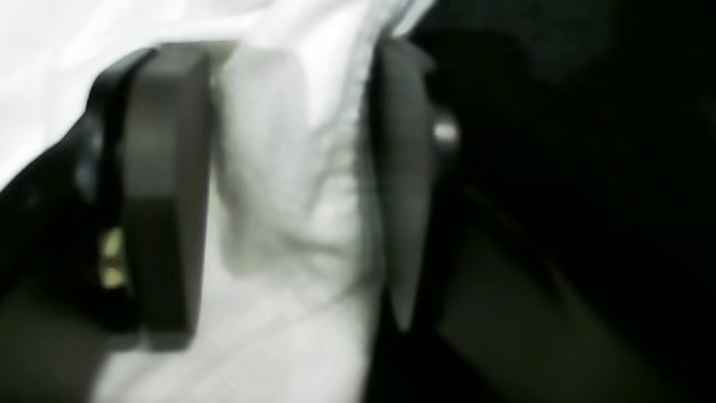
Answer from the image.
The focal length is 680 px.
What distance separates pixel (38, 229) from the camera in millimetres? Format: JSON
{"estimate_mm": 69}
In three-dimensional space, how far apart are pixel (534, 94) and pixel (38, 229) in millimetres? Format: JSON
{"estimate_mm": 76}
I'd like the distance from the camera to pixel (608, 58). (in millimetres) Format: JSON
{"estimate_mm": 105}
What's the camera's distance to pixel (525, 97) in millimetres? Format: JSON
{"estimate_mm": 110}
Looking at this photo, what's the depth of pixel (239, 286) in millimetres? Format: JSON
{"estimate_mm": 104}
